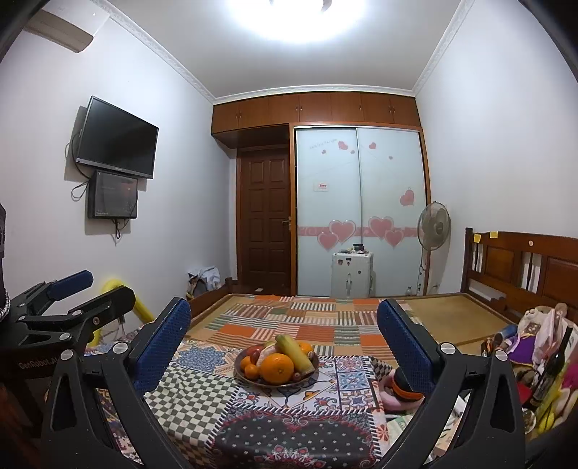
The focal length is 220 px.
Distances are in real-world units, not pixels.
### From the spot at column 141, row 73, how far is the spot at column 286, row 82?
161.6 centimeters.

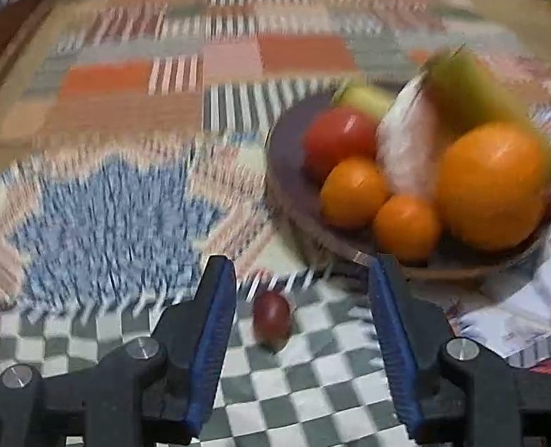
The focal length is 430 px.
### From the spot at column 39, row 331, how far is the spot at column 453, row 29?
105.8 centimeters.

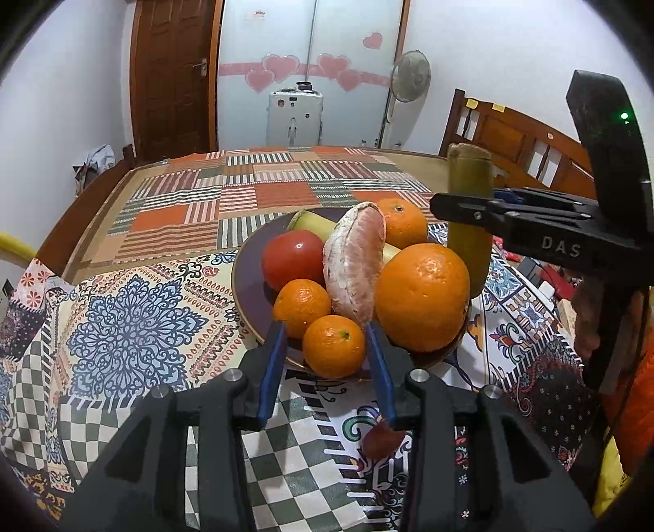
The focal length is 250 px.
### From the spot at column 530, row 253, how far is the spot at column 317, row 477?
15.5 centimeters.

